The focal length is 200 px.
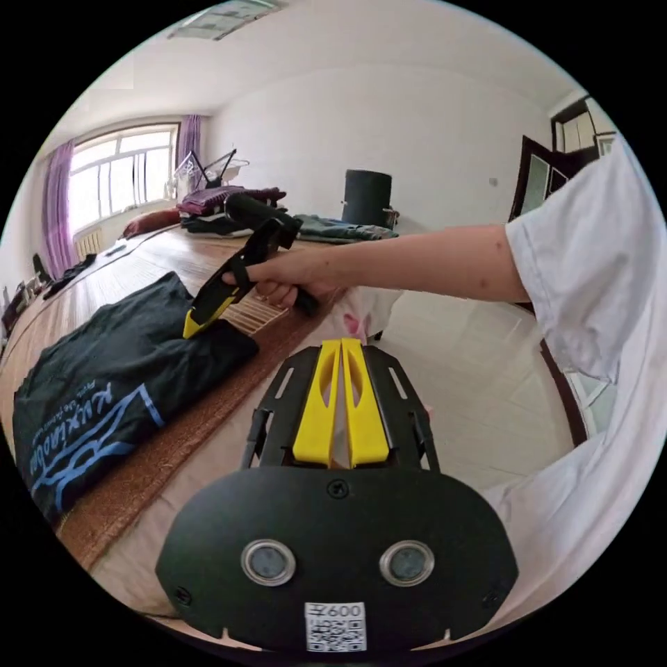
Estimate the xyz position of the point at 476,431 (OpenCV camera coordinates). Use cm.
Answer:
(106.7, 70.8, 119.4)

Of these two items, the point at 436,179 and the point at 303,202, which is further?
the point at 303,202

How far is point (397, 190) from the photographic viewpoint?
223.2cm

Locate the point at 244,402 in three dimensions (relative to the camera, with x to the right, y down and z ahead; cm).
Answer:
(-14.4, 9.8, 27.6)

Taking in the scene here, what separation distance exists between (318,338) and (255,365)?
15.1cm

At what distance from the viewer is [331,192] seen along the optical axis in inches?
102.21

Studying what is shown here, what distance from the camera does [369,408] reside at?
7.9 centimetres

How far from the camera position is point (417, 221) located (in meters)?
2.452

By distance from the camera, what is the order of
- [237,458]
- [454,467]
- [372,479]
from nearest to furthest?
[372,479] < [237,458] < [454,467]

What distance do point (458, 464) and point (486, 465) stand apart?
0.899ft

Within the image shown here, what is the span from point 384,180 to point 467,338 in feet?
6.710

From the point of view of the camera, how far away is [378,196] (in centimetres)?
197.7

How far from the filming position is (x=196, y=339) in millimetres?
285

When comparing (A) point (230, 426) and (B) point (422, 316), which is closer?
(A) point (230, 426)

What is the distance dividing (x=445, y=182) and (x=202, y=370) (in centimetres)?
317.1

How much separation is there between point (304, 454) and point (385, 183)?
8.793 ft

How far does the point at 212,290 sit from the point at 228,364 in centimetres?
11.8

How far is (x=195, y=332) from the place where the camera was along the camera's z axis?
0.937 ft

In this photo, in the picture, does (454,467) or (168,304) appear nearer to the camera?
(168,304)

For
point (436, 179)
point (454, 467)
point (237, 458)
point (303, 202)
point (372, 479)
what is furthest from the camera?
point (303, 202)

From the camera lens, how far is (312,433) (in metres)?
0.069

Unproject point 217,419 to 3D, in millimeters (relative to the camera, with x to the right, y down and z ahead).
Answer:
(-173, 115, 239)

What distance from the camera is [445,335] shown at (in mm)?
1878
